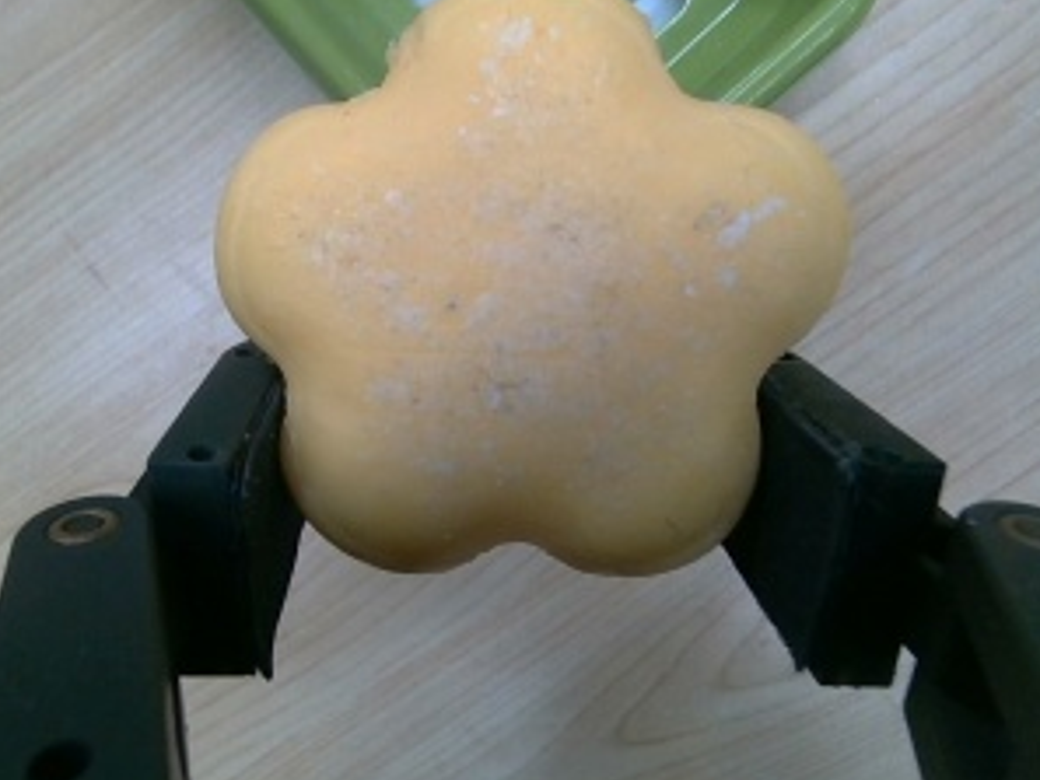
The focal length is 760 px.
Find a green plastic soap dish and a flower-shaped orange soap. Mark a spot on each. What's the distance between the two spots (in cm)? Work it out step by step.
Green plastic soap dish: at (751, 15), depth ~ 15.4 cm
Flower-shaped orange soap: at (534, 243), depth ~ 6.8 cm
Offset across the image ~ 8.4 cm
Depth offset = 15.4 - 6.8 = 8.6 cm
Distance = sqrt(offset across the image**2 + depth offset**2) = sqrt(8.4**2 + 8.6**2) = 12.0 cm
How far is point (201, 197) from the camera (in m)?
0.180
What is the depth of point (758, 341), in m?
0.072
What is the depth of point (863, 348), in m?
0.166
